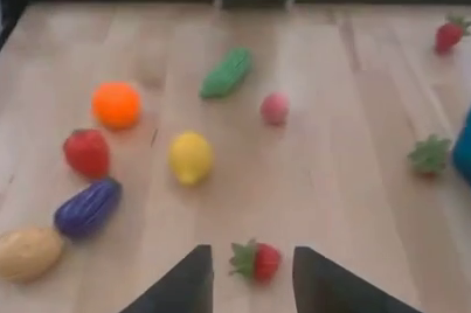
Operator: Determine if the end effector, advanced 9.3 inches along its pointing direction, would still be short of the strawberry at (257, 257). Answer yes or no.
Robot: no
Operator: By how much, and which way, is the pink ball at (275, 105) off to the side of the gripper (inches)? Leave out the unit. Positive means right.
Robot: +1.9
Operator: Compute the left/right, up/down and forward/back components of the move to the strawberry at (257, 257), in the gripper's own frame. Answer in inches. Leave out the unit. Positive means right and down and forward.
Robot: [+0.7, +3.6, +7.0]
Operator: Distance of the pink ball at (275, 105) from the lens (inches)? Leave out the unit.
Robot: 16.3
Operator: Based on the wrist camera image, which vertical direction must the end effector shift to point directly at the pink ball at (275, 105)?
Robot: up
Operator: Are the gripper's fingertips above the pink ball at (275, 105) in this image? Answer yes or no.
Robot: no
